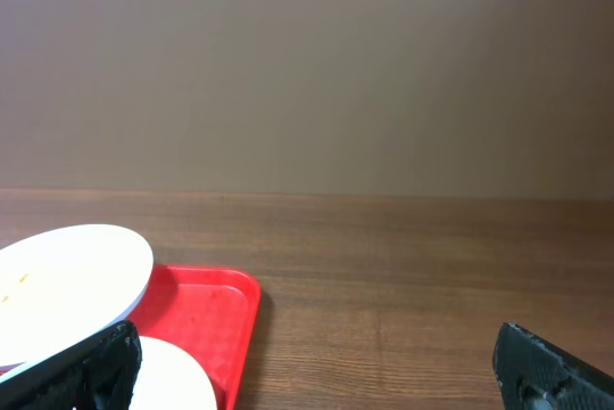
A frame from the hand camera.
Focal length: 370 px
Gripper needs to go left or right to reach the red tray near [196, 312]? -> left
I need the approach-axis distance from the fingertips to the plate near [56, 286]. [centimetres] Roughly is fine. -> 23 centimetres
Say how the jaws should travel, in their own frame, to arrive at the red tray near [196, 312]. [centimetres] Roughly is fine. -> 12 centimetres to the left, 17 centimetres down, 20 centimetres forward
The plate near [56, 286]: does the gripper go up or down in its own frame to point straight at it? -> down
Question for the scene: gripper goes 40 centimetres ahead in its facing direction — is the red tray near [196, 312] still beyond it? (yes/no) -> no
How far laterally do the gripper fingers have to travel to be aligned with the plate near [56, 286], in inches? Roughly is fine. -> 11 inches to the left
